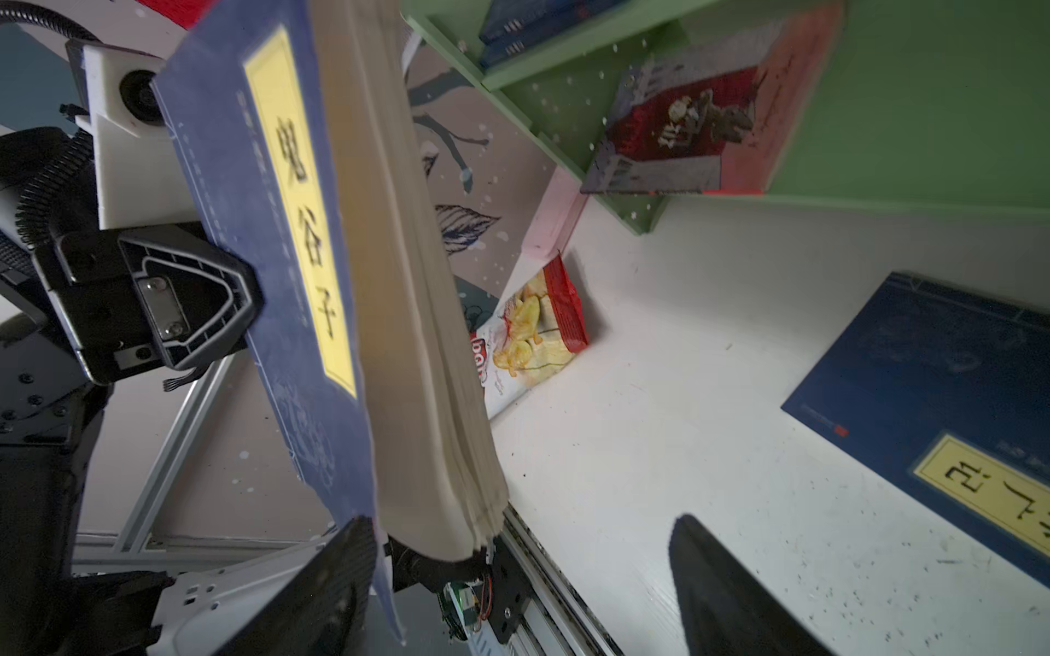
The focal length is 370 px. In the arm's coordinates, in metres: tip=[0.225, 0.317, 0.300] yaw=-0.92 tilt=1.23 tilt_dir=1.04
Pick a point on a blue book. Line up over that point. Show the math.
Blue book: at (924, 392)
Going straight down, the gripper lands at: (828, 571)
Gap right in the picture ≈ 0.093 m
Gap up in the picture ≈ 0.093 m
Picture right, in the arm's axes = (cos(yaw), sin(yaw)) = (cos(-0.92), sin(-0.92)) = (0.606, -0.796)
Picture up, in the arm's axes = (-sin(yaw), cos(yaw)) = (0.796, 0.606)
Move = gap right * picture right + gap up * picture up = 0.093 * (0.606, -0.796) + 0.093 * (0.796, 0.606) = (0.130, -0.018) m
Goal = tip + move = (0.225, 0.317) + (0.130, -0.018) = (0.355, 0.299) m
Length of the move = sqrt(0.130^2 + (-0.018)^2) = 0.131 m
Lined up before the move (within 0.02 m)? 0.131 >= 0.02, so no
